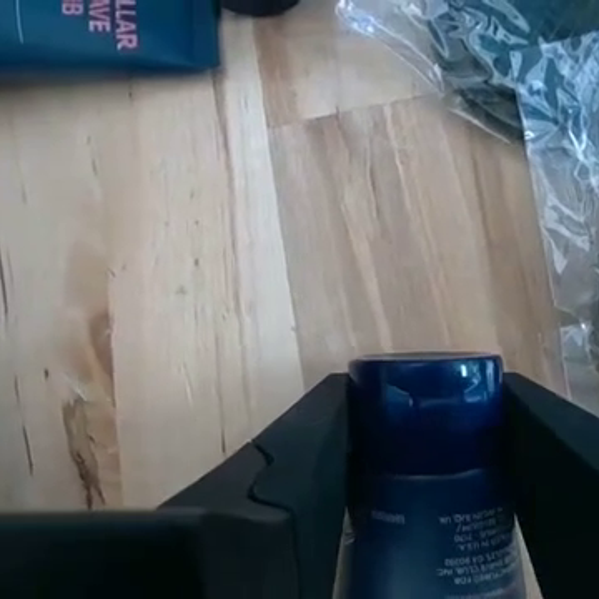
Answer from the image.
How long is a straight line from the fingertips to the dark blue tube in inches? No need to be exact.
Answer:
1 in.
